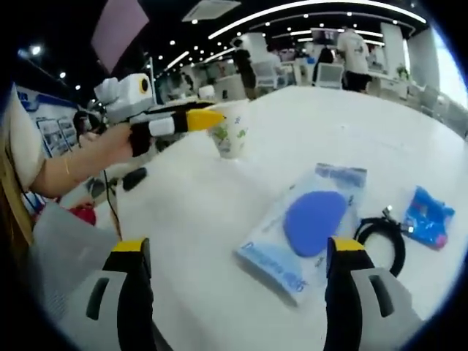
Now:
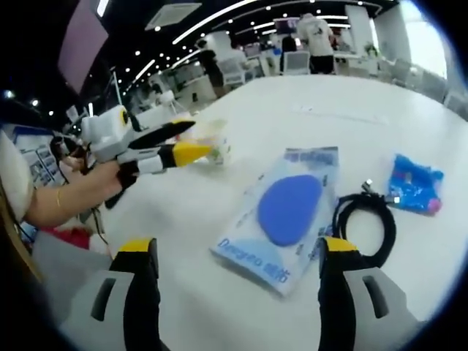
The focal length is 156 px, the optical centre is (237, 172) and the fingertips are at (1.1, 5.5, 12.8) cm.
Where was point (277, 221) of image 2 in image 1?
[302, 232]
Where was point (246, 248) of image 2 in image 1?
[269, 254]
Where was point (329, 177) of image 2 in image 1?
[355, 197]
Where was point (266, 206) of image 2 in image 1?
[293, 216]
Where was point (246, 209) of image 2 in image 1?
[274, 216]
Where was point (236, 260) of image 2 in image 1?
[259, 265]
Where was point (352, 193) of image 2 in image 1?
[373, 216]
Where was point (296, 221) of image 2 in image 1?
[320, 235]
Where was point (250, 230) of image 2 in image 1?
[275, 237]
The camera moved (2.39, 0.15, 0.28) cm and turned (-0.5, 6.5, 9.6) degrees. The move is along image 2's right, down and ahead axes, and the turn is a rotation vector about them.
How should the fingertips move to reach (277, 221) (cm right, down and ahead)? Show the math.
Same point in image 1: (302, 232)
Lens distortion: too large to triangulate
Depth ≈ 17.5 cm
Right of the camera ≈ 4.8 cm
Down from the camera ≈ 5.8 cm
Offset = (right, down, depth) − fingertips = (4.8, 5.8, 17.5) − (1.1, 5.5, 12.8) = (3.7, 0.3, 4.7) cm
Is that point where the fingertips would close? no
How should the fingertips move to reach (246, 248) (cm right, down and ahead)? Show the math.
Same point in image 1: (269, 254)
Lens distortion: too large to triangulate
Depth ≈ 15.9 cm
Right of the camera ≈ 1.0 cm
Down from the camera ≈ 8.5 cm
Offset = (right, down, depth) − fingertips = (1.0, 8.5, 15.9) − (1.1, 5.5, 12.8) = (-0.1, 3.0, 3.1) cm
Is that point where the fingertips would close? no
